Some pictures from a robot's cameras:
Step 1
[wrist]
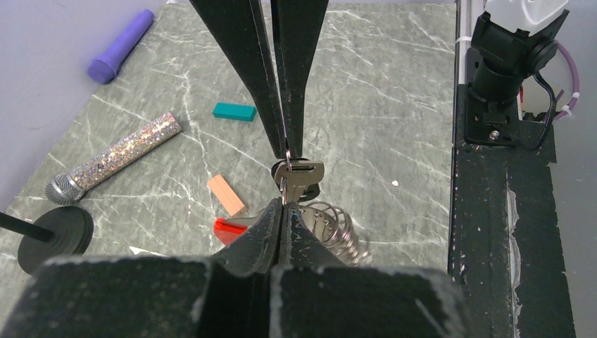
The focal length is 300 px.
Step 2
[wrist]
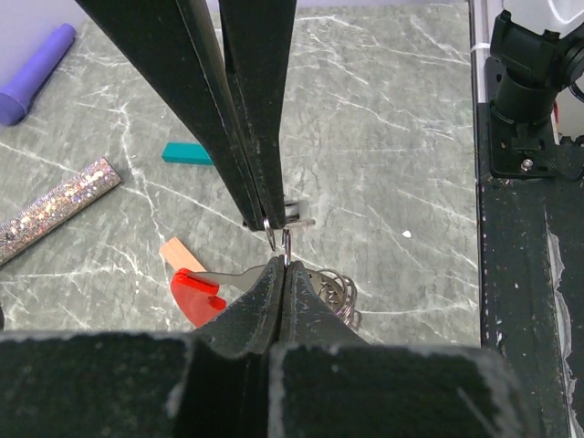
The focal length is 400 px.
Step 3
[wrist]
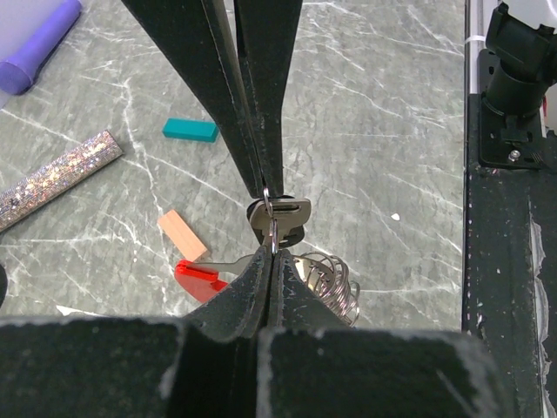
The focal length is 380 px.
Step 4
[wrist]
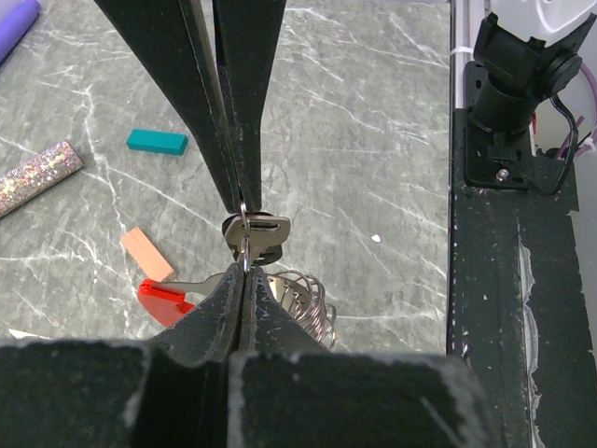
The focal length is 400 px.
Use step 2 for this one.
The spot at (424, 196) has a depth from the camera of 44.4 cm.
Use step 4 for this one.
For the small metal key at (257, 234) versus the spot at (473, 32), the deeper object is the spot at (473, 32).
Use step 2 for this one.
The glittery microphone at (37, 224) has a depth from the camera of 48.6 cm.
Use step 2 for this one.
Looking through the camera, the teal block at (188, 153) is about 52.7 cm away.
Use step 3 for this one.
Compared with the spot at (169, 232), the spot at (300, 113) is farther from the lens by 7.9 cm.
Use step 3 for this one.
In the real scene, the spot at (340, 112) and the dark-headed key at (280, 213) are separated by 40.0 cm, point to point.
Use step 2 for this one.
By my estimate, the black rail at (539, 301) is 36.2 cm from the camera.
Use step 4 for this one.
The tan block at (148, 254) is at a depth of 41.8 cm.
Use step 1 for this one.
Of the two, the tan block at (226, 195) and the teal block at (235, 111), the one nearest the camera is the tan block.
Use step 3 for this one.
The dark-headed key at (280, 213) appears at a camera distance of 14.3 cm.
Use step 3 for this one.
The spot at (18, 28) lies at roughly 64.2 cm from the camera.
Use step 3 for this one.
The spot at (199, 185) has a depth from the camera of 48.5 cm.
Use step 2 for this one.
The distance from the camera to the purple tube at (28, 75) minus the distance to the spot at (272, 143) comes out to 54.7 cm.
